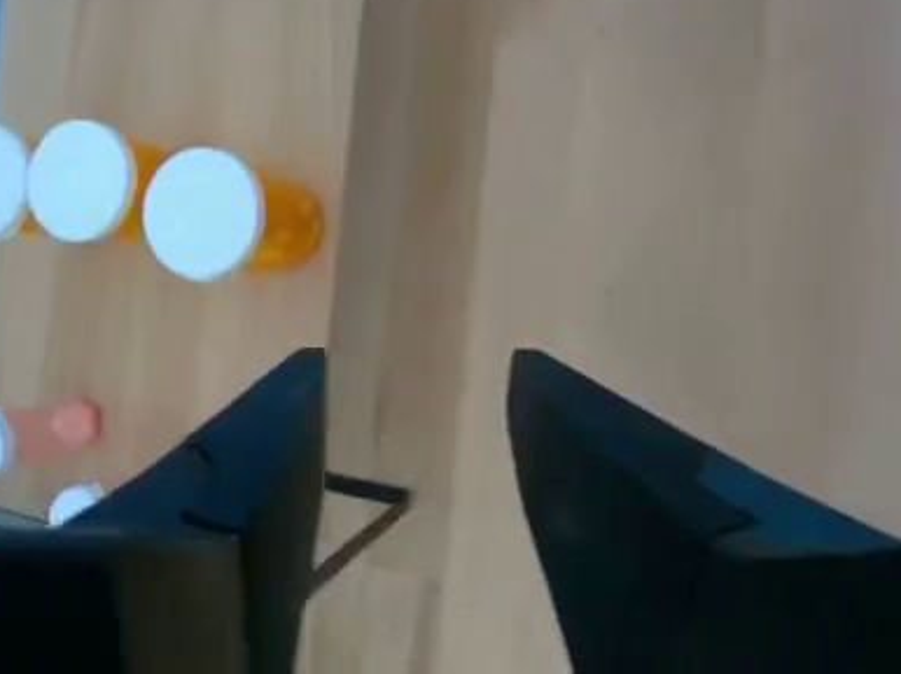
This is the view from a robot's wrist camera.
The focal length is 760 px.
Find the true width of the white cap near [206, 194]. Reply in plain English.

1.8 in wide.

